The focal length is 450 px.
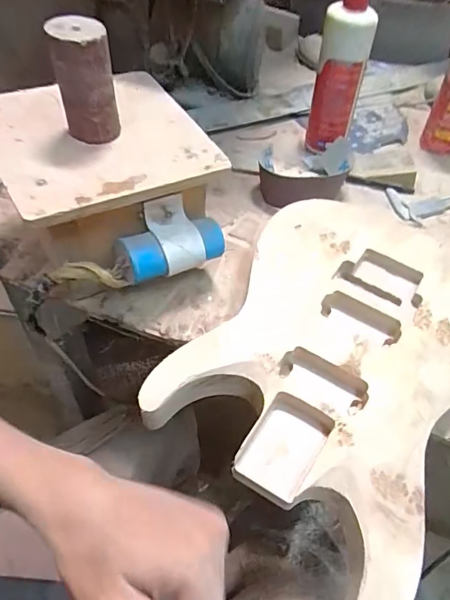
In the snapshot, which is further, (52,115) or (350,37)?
(350,37)

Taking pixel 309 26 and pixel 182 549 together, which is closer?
pixel 182 549

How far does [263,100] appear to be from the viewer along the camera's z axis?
0.773 meters

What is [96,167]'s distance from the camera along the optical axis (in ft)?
1.419

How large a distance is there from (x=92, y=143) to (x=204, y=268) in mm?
174

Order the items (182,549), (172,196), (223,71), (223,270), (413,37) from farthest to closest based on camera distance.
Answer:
(413,37) → (223,71) → (223,270) → (172,196) → (182,549)

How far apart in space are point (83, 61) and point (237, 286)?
25.1 centimetres

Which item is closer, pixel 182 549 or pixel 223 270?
pixel 182 549

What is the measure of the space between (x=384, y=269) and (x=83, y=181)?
0.322 meters

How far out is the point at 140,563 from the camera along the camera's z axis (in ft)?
0.716

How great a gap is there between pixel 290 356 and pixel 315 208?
225mm

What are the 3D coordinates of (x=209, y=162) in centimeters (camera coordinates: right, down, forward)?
(-1.3, -13.4, 46.2)

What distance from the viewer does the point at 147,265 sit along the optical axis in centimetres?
46.5

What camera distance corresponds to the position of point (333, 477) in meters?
0.334

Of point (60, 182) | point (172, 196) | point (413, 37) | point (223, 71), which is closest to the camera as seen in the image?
point (60, 182)

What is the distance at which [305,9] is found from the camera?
94.0cm

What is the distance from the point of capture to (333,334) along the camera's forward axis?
430 millimetres

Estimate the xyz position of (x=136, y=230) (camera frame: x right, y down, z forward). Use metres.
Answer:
(-0.087, -0.068, 0.471)

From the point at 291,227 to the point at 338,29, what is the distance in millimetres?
275

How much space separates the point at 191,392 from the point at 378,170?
18.52 inches

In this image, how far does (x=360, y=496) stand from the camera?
32.5 cm

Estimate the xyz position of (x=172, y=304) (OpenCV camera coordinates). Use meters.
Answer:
(-0.057, 0.007, 0.505)

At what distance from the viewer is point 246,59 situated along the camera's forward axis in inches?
28.44
